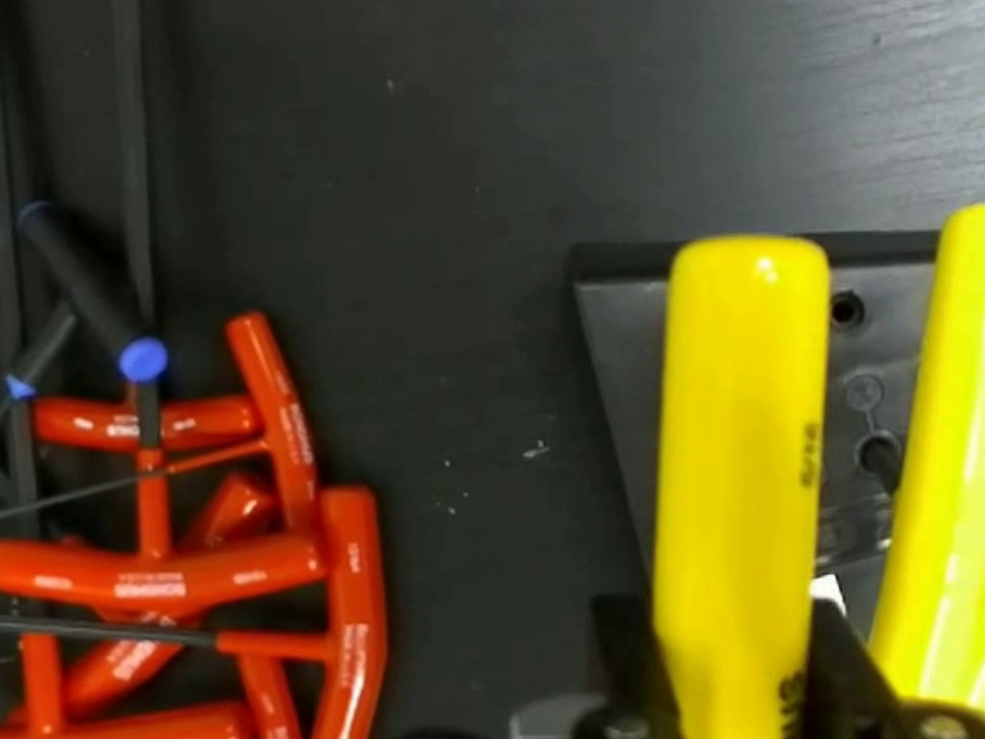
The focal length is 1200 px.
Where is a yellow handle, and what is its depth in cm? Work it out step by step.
Location: (749, 306)
Opposite edges: (653, 565), (811, 574)
Size in the image = sqrt((811 - 653)^2 + (574 - 565)^2) = 158 px
Real size ≈ 2.0 cm
Depth = focal length * real size / size in the image = 1200 * 2.0 / 158 = 15.2 cm
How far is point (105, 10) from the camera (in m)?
0.370
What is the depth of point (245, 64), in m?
0.365
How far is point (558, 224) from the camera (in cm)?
35.3
